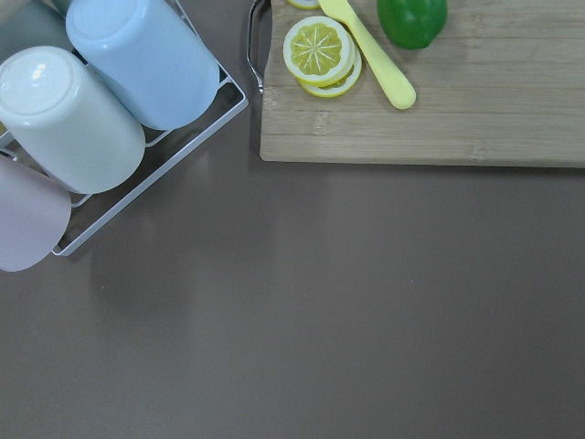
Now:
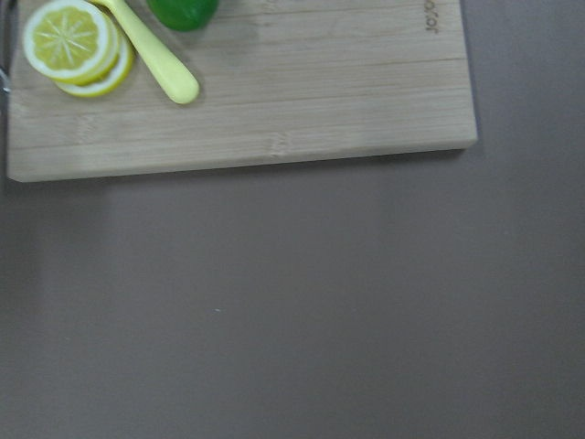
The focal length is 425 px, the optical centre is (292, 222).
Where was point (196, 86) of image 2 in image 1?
[413, 95]
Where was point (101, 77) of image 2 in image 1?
[338, 82]
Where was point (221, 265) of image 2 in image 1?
[416, 244]
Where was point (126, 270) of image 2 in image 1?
[338, 239]
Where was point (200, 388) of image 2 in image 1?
[391, 341]
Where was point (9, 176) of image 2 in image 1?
[261, 155]
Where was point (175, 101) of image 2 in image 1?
[395, 106]
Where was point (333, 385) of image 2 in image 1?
[502, 355]
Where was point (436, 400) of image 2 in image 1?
out of view
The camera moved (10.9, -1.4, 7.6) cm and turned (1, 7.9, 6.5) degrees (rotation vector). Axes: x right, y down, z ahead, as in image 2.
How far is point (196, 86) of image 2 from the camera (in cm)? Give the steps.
Match in image 1: (413, 95)
Lens distortion: small
Corrected for the turn = (413, 95) rotated by (-1, -7.9, -6.5) degrees = (337, 97)
Disparity in x = 337 - 196 = 141 px
Pixels from centre = 337 - 292 = 45 px
Depth = (focal length × move right - pixels from centre × move ahead) / disparity = (425 × 10.9 - 45 × 7.6) / 141 = (4632.5 - 342) / 141 = 4290.5 / 141 = 30.4 cm
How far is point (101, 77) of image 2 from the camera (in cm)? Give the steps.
Match in image 1: (338, 82)
Lens distortion: small
Corrected for the turn = (338, 82) rotated by (-1, -7.9, -6.5) degrees = (264, 90)
Disparity in x = 264 - 101 = 163 px
Pixels from centre = 264 - 292 = -28 px
Depth = (focal length × move right - pixels from centre × move ahead) / disparity = (425 × 10.9 - (-28) × 7.6) / 163 = (4632.5 - (-212.8)) / 163 = 4845.3 / 163 = 29.7 cm
